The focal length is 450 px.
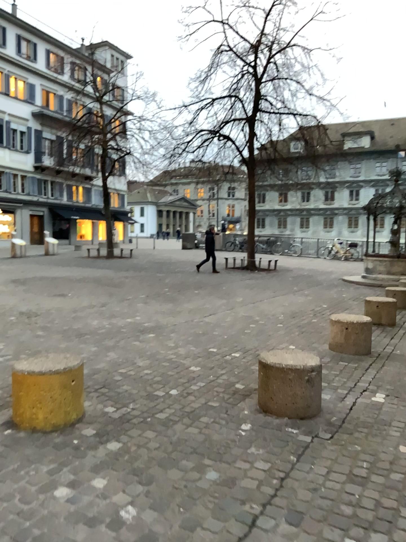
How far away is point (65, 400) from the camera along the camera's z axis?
10.2 feet

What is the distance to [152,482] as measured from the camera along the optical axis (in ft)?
8.19

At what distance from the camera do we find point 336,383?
13.9 feet

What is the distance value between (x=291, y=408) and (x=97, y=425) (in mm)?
1416

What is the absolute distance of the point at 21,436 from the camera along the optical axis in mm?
3002

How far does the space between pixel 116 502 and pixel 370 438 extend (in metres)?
1.75

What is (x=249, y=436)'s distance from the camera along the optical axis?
3.07 m

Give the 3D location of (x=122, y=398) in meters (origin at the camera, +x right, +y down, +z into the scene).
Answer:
(-0.65, 1.09, 3.70)

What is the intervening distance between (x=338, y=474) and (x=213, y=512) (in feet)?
2.66

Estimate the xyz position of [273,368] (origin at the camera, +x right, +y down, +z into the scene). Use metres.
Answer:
(0.53, 0.77, 3.39)

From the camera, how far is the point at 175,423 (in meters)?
3.25

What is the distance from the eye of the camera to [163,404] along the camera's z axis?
359 cm

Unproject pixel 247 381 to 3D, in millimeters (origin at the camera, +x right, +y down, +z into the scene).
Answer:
(419, 1073, 4180)

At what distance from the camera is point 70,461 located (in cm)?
269

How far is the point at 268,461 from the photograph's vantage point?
273 centimetres
